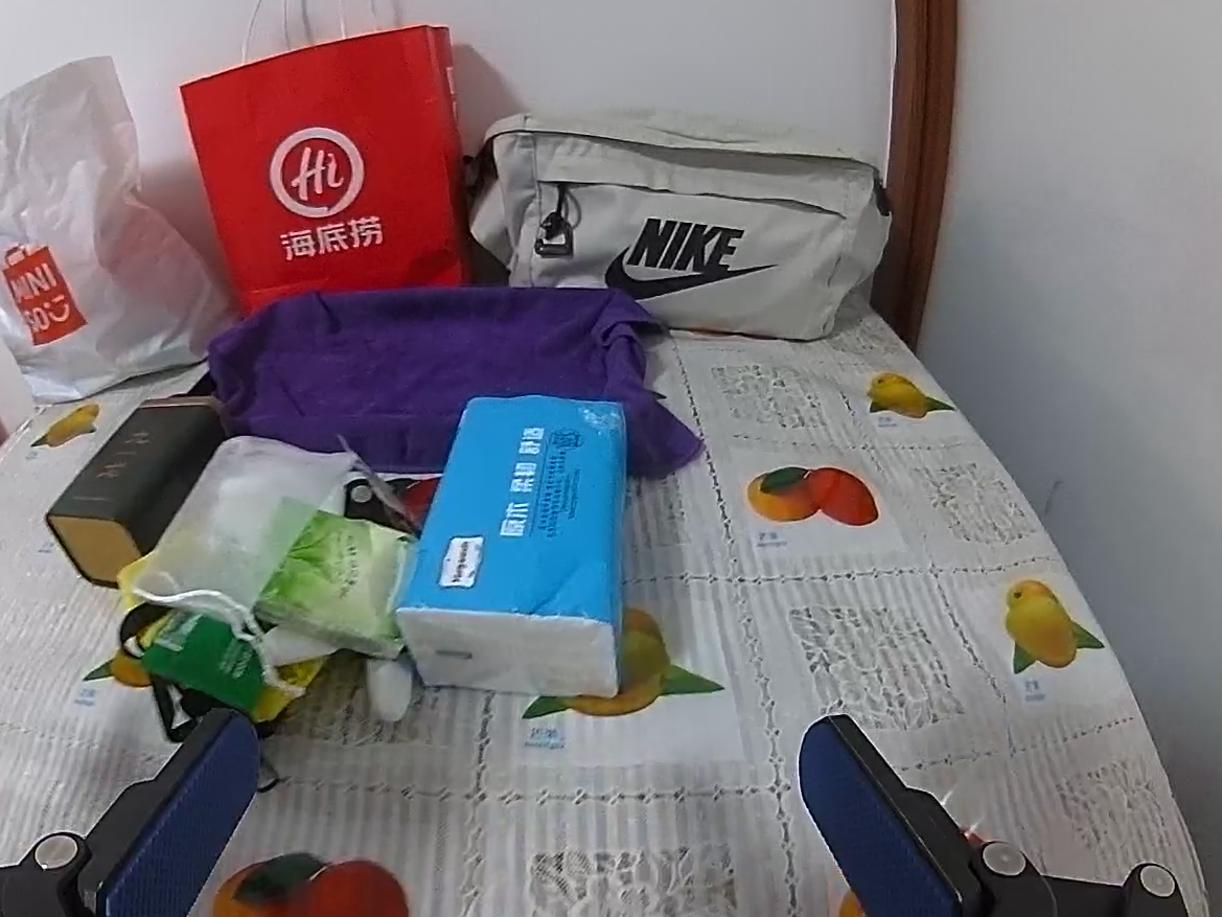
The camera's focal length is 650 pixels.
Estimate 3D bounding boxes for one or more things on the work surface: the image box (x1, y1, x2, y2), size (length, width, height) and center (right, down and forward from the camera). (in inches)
1. blue tissue pack: [396, 396, 626, 696], [5.7, 3.4, 2.4], [-1.5, 1.5, 12.2] in

